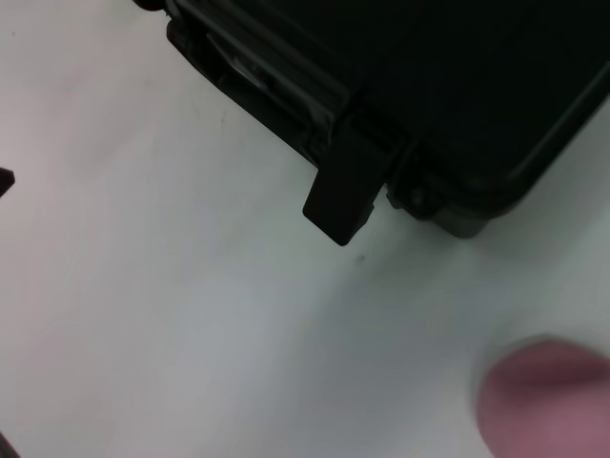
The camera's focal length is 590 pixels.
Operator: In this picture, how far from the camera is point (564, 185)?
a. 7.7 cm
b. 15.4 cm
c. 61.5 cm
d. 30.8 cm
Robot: d. 30.8 cm
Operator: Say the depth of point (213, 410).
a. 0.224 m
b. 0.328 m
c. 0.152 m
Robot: b. 0.328 m
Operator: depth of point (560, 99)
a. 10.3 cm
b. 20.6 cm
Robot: b. 20.6 cm
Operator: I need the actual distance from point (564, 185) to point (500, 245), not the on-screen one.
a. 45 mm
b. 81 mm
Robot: a. 45 mm
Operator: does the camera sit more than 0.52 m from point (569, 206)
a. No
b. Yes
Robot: a. No
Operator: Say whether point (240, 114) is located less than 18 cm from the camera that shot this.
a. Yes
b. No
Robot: b. No
